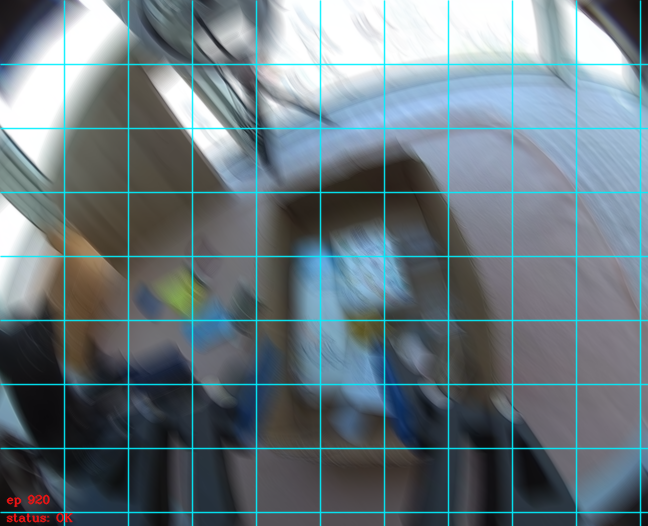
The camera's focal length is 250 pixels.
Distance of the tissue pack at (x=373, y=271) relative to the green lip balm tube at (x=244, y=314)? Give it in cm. 15.6 cm
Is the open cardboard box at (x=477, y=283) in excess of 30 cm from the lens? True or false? false
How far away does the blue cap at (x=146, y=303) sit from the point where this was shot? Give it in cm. 39.5 cm
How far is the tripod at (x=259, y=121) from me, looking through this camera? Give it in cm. 35.2 cm
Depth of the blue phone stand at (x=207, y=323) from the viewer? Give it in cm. 30.4 cm
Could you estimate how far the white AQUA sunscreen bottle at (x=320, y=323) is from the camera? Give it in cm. 20.2 cm
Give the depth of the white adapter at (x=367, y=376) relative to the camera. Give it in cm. 17.3 cm
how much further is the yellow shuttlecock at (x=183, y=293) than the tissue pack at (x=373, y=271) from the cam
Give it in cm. 10.9 cm
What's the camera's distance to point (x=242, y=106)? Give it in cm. 39.7 cm
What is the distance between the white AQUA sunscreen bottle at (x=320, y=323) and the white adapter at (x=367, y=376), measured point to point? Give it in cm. 5.7 cm
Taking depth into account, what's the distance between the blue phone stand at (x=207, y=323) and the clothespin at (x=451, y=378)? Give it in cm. 28.9 cm
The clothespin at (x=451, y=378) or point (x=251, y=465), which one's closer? the clothespin at (x=451, y=378)
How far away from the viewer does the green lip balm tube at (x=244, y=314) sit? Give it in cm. 27.5 cm
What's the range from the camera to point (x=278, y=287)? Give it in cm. 23.3 cm
